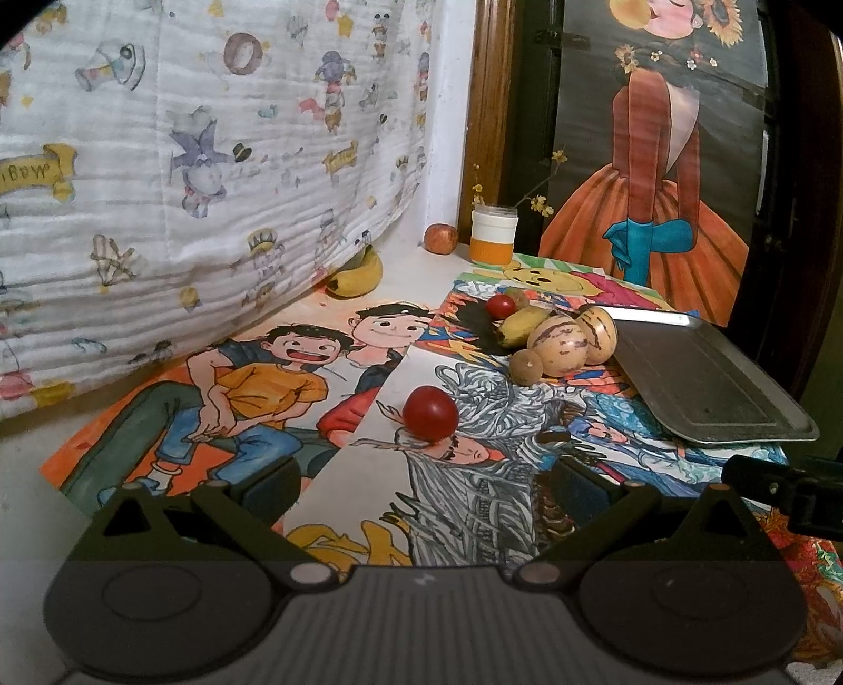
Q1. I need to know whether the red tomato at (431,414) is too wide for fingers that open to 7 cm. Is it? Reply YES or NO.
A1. NO

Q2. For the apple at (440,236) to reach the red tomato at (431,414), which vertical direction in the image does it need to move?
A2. Down

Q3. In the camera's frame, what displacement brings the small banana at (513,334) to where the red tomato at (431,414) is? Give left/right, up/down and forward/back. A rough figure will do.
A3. Left by 8 cm, down by 6 cm, back by 13 cm

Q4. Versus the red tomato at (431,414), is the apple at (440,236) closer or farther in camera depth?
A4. Farther

